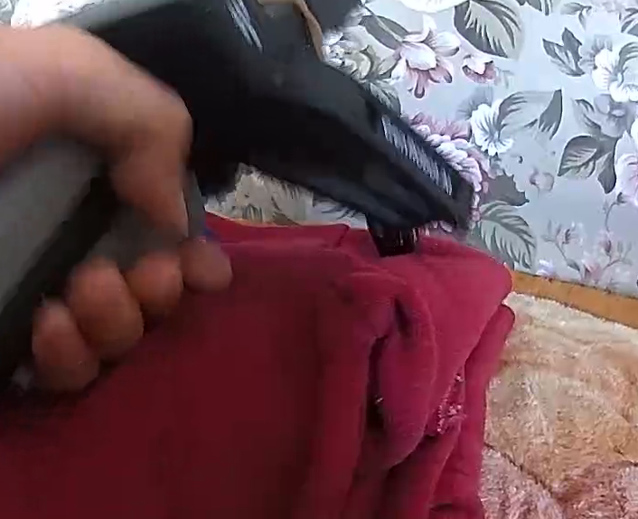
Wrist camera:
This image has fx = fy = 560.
> distance from camera to pixel (248, 477) (m)?
about 0.101 m
> What's the range from the camera to pixel (494, 209) (m)?
about 0.344 m
> I'd like the distance from the camera to pixel (28, 448). [m]
about 0.103 m
